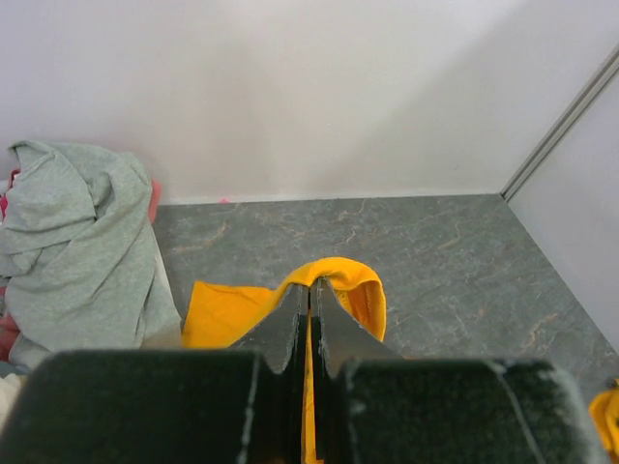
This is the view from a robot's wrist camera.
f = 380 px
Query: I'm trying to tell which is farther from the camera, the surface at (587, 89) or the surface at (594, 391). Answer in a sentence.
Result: I think the surface at (587, 89).
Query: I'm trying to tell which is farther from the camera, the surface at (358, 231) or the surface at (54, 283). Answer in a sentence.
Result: I think the surface at (358, 231).
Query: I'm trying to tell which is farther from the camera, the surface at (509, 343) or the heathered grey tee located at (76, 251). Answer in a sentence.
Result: I think the surface at (509, 343).
